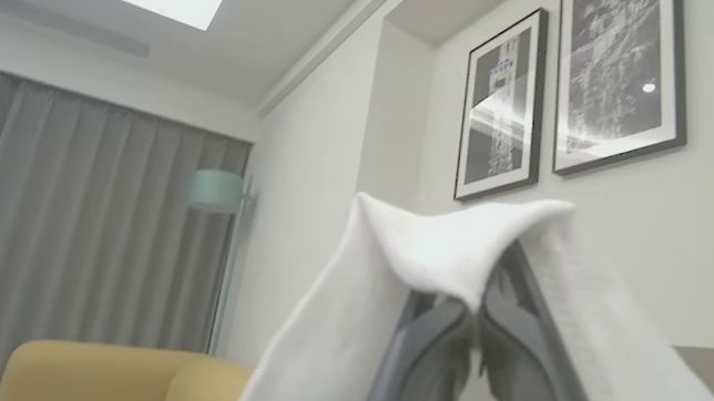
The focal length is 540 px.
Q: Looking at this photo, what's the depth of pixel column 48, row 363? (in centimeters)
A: Around 263 centimeters.
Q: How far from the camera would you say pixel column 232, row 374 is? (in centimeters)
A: About 211 centimeters from the camera.
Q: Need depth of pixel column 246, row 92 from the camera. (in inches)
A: Looks like 152 inches.
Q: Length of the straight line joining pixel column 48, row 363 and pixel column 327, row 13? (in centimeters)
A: ~203 centimeters
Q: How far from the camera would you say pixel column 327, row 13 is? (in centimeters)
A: It's about 279 centimeters away.
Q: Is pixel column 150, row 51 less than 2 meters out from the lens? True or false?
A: false
